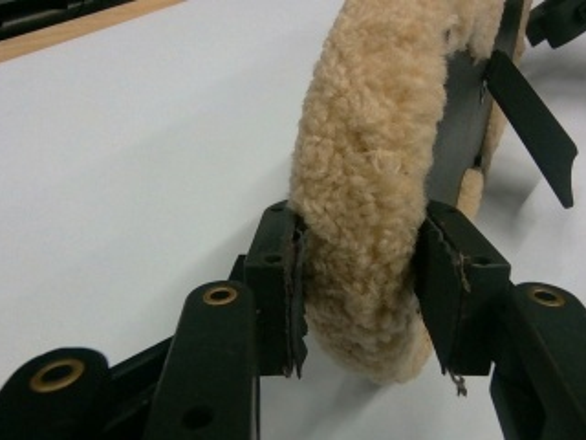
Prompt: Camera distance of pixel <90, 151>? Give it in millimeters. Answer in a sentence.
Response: As far as I can tell, pixel <90, 151> is 254 mm from the camera.

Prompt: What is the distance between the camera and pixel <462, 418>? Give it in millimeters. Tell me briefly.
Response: Pixel <462, 418> lies at roughly 142 mm from the camera.

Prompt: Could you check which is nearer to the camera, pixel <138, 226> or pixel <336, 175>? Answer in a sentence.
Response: In the depth comparison of pixel <138, 226> and pixel <336, 175>, the closer one is pixel <336, 175>.

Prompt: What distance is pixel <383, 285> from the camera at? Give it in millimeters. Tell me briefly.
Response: Measured from the camera, pixel <383, 285> is 90 mm away.

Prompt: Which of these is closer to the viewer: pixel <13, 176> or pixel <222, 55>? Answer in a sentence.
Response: Of pixel <13, 176> and pixel <222, 55>, the one in front from the camera's view is pixel <13, 176>.

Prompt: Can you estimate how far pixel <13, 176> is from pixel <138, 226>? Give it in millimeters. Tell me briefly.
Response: The 3D distance between pixel <138, 226> and pixel <13, 176> comes to 90 mm.

